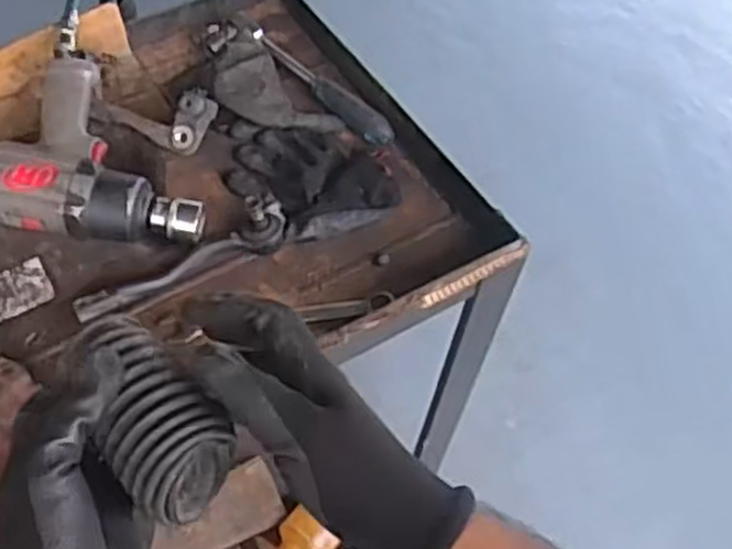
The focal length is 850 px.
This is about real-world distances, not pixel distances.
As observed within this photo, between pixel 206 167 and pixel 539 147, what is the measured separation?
145.7 centimetres

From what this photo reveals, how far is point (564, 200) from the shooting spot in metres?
2.12

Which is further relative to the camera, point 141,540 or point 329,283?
point 329,283

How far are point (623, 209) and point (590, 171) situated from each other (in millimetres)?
127

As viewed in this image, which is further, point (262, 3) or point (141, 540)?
point (262, 3)

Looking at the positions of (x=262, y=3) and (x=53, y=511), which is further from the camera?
(x=262, y=3)

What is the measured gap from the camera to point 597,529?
155.5cm

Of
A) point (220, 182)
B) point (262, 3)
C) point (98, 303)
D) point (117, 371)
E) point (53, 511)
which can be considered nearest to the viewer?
point (53, 511)

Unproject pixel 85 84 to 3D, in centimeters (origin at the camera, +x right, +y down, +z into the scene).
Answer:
(-28.3, -19.2, 82.4)

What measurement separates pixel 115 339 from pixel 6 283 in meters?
0.38

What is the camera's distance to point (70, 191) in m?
0.75

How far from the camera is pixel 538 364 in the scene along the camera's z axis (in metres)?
1.64

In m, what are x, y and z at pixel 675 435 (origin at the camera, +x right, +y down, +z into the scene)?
(0.557, 0.290, 1.632)

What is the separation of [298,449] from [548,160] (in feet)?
6.12

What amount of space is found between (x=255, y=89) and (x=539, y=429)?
961 mm

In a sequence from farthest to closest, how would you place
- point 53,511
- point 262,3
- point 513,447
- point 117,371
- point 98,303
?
point 513,447
point 262,3
point 98,303
point 117,371
point 53,511

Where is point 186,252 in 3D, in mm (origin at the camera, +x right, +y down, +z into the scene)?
(-166, -21, 772)

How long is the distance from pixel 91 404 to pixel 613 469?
4.408ft

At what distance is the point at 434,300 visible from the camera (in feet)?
2.40

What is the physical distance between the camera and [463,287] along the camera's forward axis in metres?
0.75

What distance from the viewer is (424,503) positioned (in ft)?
1.34

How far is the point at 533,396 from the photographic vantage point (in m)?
1.62

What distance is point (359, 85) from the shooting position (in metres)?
0.91
